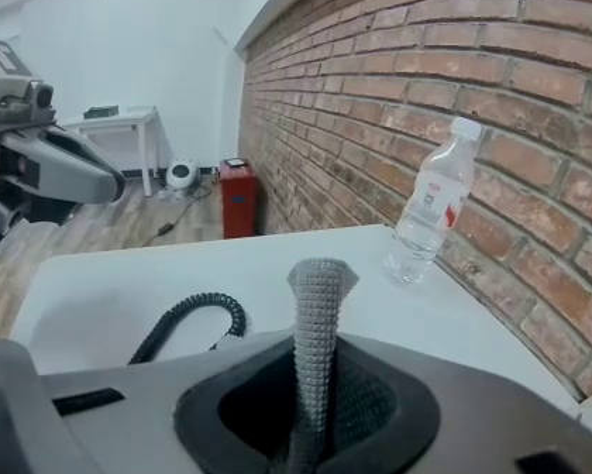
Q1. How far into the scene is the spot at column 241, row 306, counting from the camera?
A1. around 20.9 cm

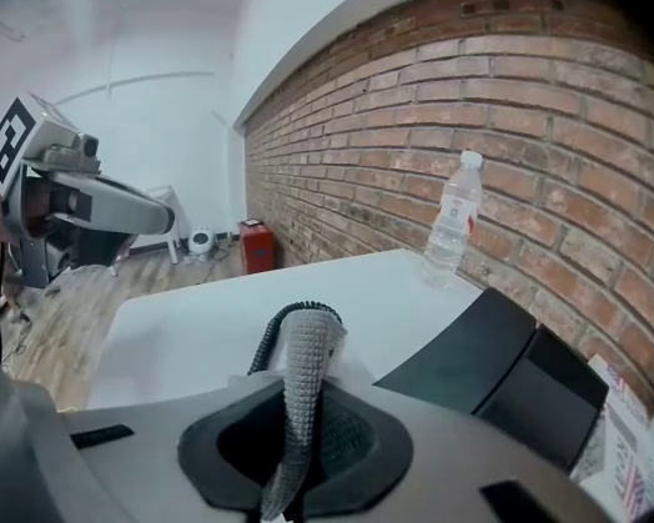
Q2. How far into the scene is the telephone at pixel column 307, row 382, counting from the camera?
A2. around 7.6 cm

